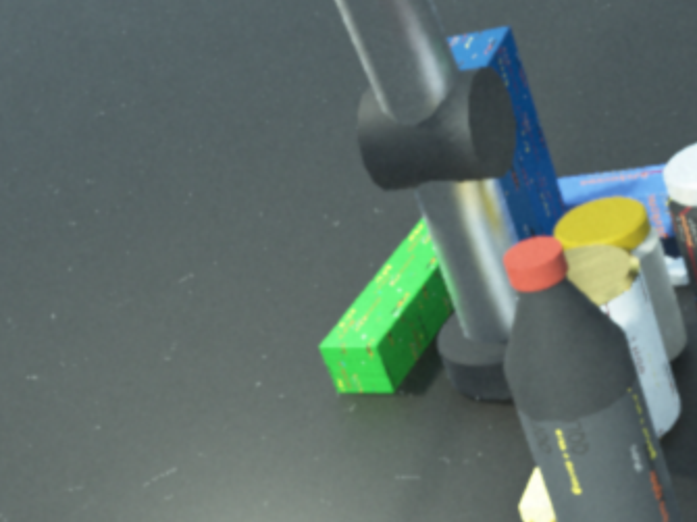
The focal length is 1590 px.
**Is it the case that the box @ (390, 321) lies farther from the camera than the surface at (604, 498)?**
Yes

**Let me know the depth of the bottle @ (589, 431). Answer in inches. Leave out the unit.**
31.5

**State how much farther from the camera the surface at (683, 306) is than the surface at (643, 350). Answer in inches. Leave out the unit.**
5.8

